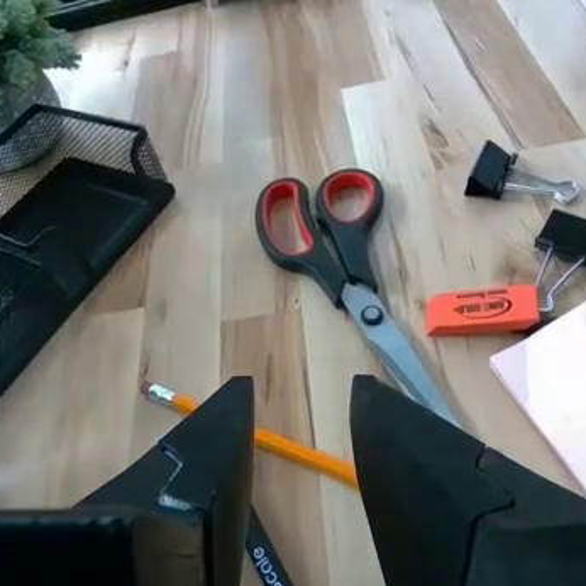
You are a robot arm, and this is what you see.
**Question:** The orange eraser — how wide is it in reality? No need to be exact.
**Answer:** 2 cm

